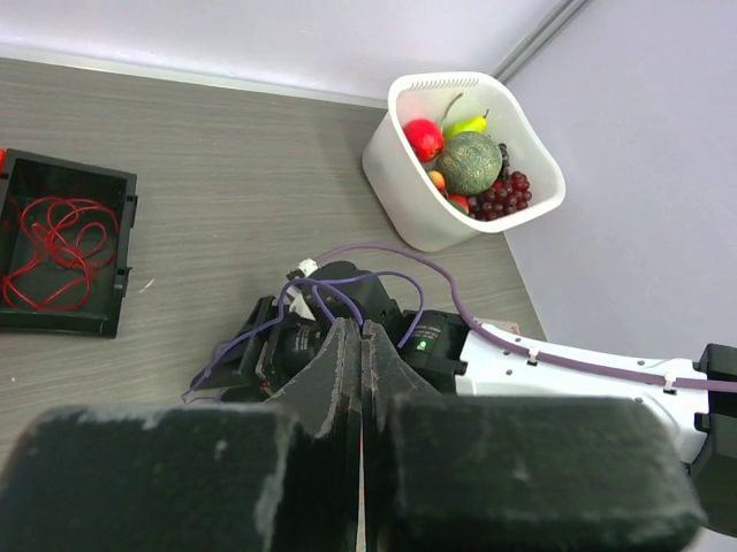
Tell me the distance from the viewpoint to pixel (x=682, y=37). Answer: 0.686 m from the camera.
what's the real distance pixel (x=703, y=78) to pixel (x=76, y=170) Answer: Somewhere around 0.855 m.
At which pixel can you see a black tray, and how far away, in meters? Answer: (x=69, y=173), 0.482 m
